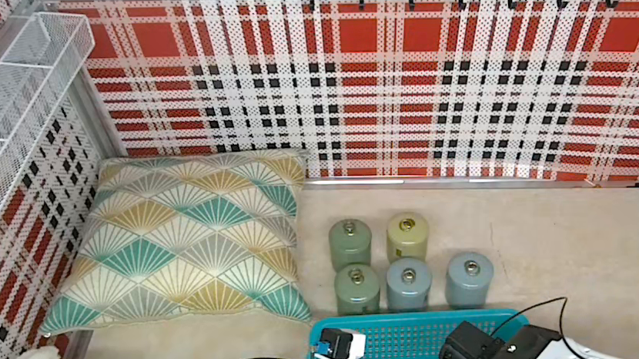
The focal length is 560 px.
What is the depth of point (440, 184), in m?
1.30
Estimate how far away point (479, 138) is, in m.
1.22
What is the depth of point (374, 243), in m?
1.06
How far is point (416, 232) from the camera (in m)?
1.05
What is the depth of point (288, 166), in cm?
113.2
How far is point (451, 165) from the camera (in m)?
1.28
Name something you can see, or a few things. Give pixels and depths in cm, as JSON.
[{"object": "geometric fan pattern pillow", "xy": [204, 235], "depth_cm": 93.6}]
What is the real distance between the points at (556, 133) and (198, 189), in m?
0.75
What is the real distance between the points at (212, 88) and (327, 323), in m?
0.53
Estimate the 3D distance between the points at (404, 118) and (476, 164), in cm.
21.3
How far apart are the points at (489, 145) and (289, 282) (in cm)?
56.4
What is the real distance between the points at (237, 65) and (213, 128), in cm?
17.5
